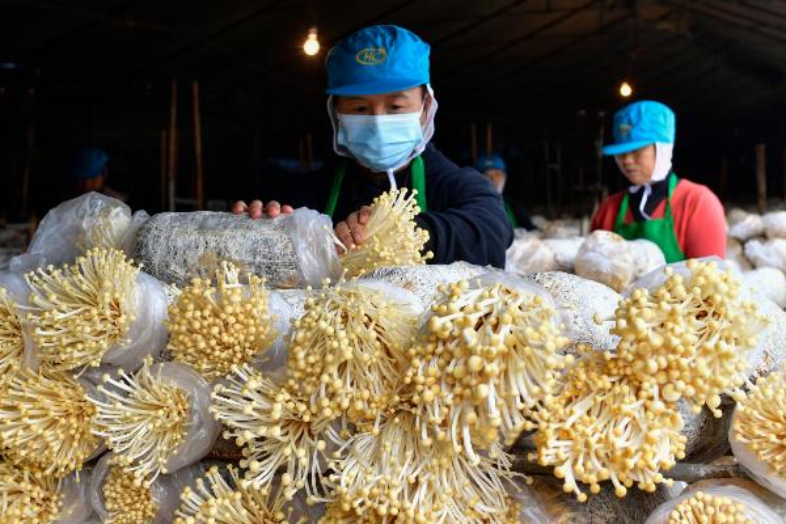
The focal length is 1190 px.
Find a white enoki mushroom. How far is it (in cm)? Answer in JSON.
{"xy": [484, 364], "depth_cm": 154.3}
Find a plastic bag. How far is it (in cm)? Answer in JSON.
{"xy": [240, 245], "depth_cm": 194.6}
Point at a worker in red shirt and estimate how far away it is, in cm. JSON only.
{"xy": [659, 190], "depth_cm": 343.2}
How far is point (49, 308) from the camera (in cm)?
174.7
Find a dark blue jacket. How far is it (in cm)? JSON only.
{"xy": [446, 202], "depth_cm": 245.6}
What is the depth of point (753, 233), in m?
4.42
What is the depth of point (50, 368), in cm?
177.3
